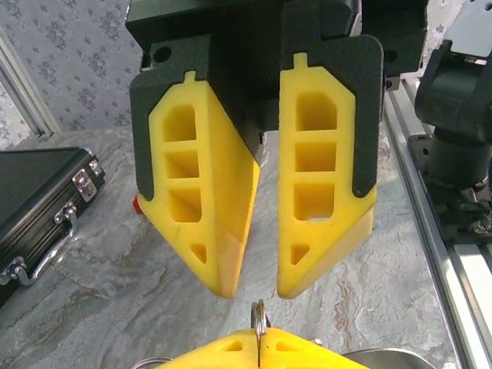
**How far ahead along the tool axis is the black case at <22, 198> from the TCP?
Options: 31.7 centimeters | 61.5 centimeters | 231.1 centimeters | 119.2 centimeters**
31.7 centimeters

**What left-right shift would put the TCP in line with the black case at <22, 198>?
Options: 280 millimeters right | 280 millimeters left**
280 millimeters left

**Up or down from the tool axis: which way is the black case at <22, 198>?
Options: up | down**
down

